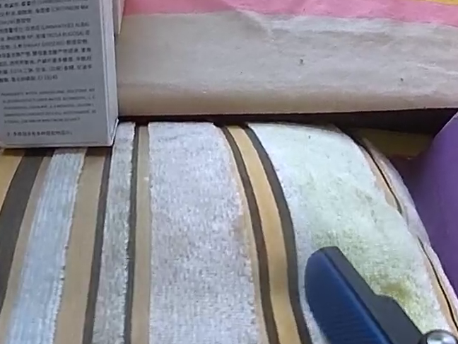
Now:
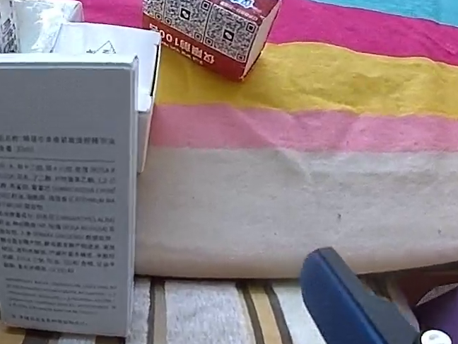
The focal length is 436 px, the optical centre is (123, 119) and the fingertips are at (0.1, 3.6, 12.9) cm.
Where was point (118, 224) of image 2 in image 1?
[92, 27]
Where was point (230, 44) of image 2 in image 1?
out of view
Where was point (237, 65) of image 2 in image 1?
out of view
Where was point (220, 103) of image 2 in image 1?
out of view
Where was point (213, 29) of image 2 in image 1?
out of view
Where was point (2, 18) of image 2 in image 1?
out of view
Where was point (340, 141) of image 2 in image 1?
[297, 7]
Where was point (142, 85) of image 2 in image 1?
out of view
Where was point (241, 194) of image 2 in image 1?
[208, 45]
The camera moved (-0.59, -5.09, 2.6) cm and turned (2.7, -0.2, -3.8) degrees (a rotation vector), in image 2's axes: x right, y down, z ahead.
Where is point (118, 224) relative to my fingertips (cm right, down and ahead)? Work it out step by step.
Match in image 1: (92, 27)
Lens distortion: small
Without the rotation = (92, 27) rotated by (-2.7, 0.2, 3.8) degrees = (99, 46)
Shift in y = 46 - 224 = -178 px
Pixels from centre = 46 - 119 = -73 px
Depth = (focal length * move down - pixels from centre * move ahead) / shift = (436 * (-5.09) - (-73) * 2.6) / (-178) = (-2219.24 - (-189.8)) / (-178) = -2029.44 / (-178) = 11.4 cm
Right of the camera = (x - centre x) * depth / focal length = (118 - 123) * 11.4 / 436 = -0.1 cm
Down from the camera = (y - centre y) * depth / focal length = (224 - 119) * 11.4 / 436 = 2.7 cm
From the fingertips = (right, down, depth) - fingertips = (-0.1, 2.7, 11.4) - (0.1, 3.6, 12.9) = (-0.2, -0.9, -1.5) cm
If I closed now, would that point be between the fingertips? maybe
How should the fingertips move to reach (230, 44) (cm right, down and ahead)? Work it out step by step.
Match in image 1: out of view, so can't triangulate
Depth ~ 18.2 cm
Right of the camera ~ 4.6 cm
Down from the camera ~ -3.2 cm
From the fingertips = (right, down, depth) - fingertips = (4.6, -3.2, 18.2) - (0.1, 3.6, 12.9) = (4.5, -6.8, 5.3) cm
If I closed now, would that point be between the fingertips? no
